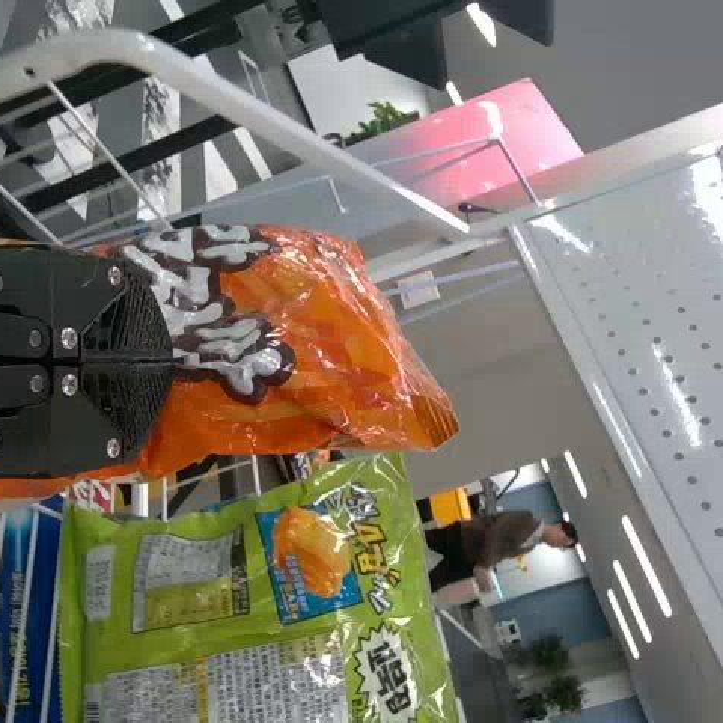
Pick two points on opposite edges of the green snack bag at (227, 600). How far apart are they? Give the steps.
Physical size ~ 21.6 cm
Edge pixels: (60, 612), (428, 587)
Size in the image = sqrt((428 - 60)**2 + (612 - 587)**2) = 369 px
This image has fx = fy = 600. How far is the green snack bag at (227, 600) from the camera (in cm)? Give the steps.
Distance = focal length * physical size / size in the image = 600 * 21.6 / 369 = 35.1 cm
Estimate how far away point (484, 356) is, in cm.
170.4
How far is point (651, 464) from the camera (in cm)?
35.2
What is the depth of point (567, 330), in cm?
42.0
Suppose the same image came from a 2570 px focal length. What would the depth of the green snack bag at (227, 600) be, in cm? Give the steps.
Distance = focal length * physical size / size in the image = 2570 * 21.6 / 369 = 150.4 cm
